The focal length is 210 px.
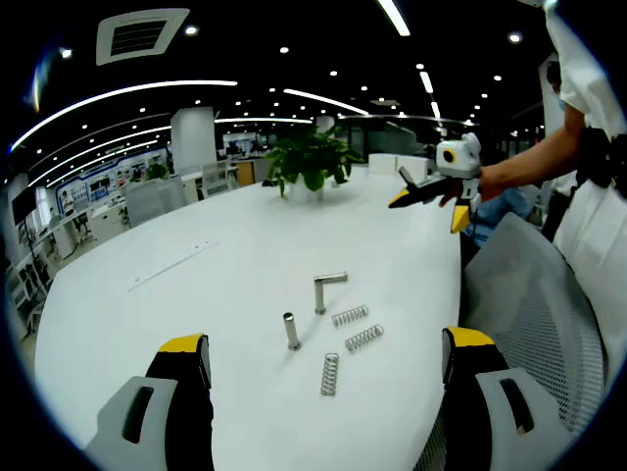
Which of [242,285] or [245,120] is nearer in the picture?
[242,285]

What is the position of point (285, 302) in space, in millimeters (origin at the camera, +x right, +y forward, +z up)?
(-57, 316, -101)

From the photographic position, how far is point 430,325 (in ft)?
0.828

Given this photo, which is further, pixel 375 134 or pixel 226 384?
pixel 375 134

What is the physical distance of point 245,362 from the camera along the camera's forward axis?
213 millimetres

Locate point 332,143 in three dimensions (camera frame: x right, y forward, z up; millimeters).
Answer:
(41, 698, 347)

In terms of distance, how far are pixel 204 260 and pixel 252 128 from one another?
21.527ft

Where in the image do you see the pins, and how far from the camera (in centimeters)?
[292,331], 22.0 centimeters

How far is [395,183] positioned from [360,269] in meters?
0.956

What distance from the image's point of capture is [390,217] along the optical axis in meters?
0.647

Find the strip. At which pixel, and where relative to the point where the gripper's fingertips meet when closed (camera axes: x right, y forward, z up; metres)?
(170,263), offset (-0.384, 0.305, -0.002)

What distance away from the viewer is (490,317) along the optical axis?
215mm

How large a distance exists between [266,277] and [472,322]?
376 millimetres

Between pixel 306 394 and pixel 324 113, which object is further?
pixel 324 113

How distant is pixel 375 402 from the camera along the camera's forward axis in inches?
6.42

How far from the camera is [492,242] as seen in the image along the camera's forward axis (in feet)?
0.968

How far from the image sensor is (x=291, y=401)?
6.65 inches

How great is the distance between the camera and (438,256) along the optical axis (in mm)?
418

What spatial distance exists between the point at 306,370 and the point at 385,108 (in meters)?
6.567
